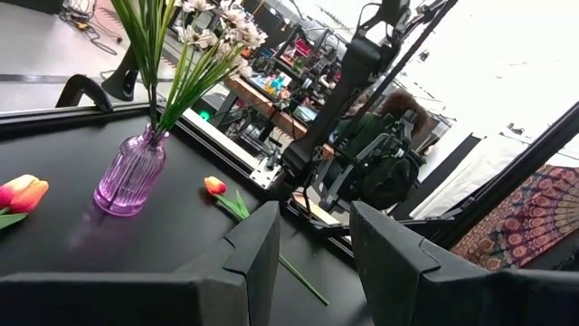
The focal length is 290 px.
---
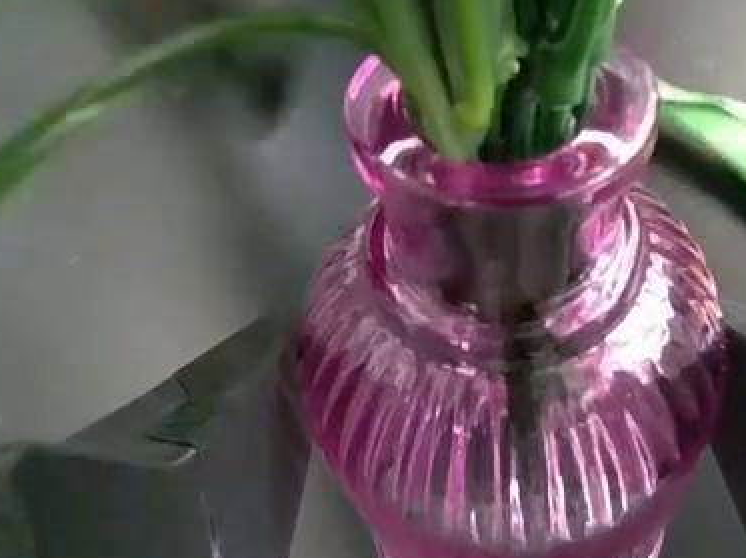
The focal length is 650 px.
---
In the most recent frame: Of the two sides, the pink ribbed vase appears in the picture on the right.
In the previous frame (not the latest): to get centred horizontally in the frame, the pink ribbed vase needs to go right.
